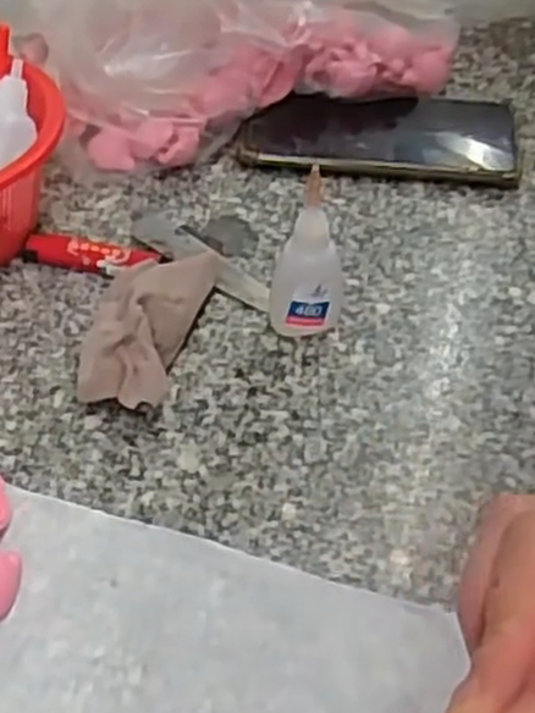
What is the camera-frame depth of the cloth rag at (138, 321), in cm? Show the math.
Edges: (199, 253), (130, 409)
True size across the view ≈ 8.1 cm
Size in the image = √((199 − 130)² + (409 − 253)²) = 171 px
Focal length ≈ 950 px
Distance from the camera = focal length × true size / size in the image = 950 × 8.1 / 171 = 45.0 cm
